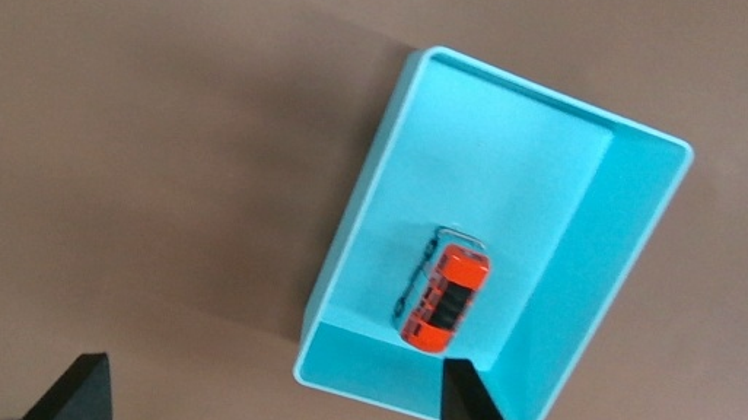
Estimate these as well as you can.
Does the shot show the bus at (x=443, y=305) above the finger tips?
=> Yes
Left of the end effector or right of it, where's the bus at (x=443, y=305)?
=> Right
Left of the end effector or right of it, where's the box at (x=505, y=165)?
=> Right
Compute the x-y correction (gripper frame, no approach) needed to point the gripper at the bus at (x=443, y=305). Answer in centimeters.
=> Right 13.4 centimeters; down 11.6 centimeters
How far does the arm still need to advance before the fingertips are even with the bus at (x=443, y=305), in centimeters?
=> 36.3 centimeters
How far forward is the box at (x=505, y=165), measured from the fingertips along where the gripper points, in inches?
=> 15.7 inches
